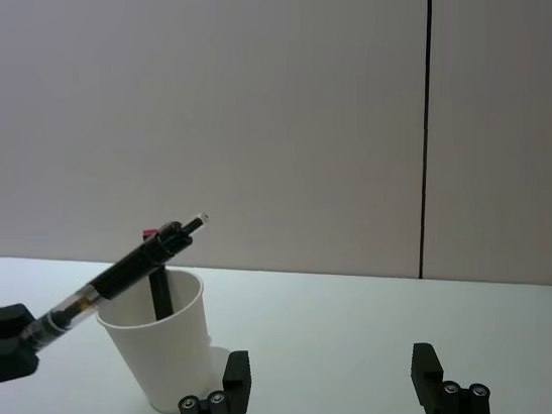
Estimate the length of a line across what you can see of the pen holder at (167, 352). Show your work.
Physical size ~ 7.4 cm
Opposite edges: (128, 366), (204, 318)
Size in the image = sqrt((204 - 128)**2 + (366 - 318)**2) = 90 px
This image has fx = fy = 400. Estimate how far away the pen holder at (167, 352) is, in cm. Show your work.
Depth = focal length * physical size / size in the image = 400 * 7.4 / 90 = 32.9 cm
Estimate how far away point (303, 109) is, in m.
0.465
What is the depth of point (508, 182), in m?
0.446
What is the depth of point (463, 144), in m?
0.439
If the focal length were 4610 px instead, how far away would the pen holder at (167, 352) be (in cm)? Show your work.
Depth = focal length * physical size / size in the image = 4610 * 7.4 / 90 = 379.0 cm
